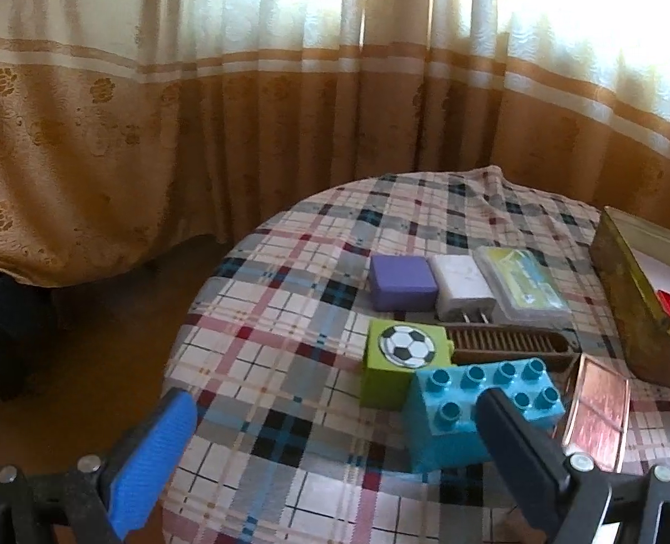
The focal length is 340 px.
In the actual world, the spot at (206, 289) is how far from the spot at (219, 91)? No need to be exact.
0.97m.
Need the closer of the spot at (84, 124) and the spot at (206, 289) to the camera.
The spot at (206, 289).
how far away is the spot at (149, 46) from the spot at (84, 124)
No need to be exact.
0.35m.
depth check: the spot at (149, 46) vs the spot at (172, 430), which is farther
The spot at (149, 46).
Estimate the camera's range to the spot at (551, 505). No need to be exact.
0.05m.
